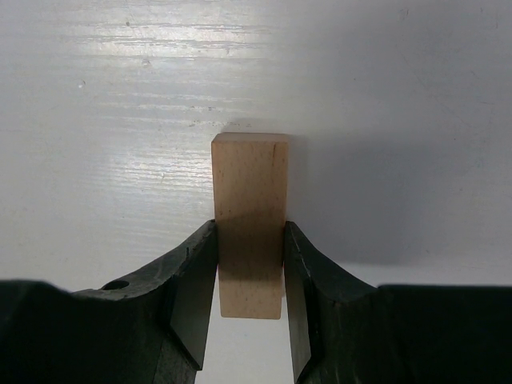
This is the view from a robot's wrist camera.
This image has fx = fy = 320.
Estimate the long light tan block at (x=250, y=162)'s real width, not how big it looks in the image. The width of the long light tan block at (x=250, y=162) is 28 mm.
